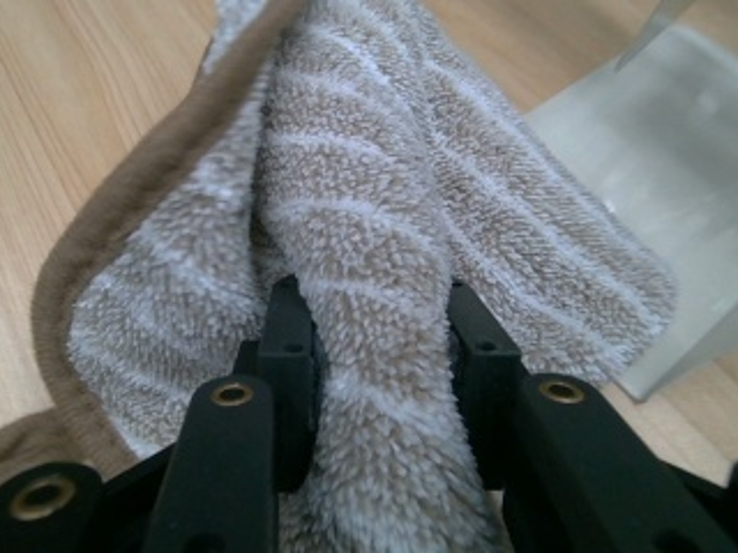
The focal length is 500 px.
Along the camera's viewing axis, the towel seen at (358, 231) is 8.6 centimetres out.
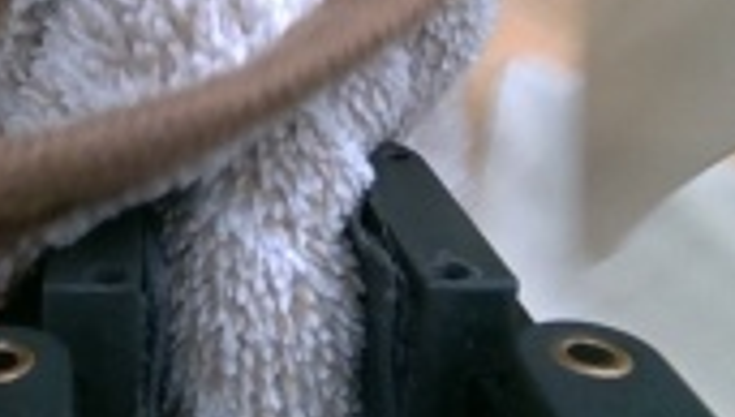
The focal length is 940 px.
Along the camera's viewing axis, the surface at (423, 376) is 7.6 centimetres out.
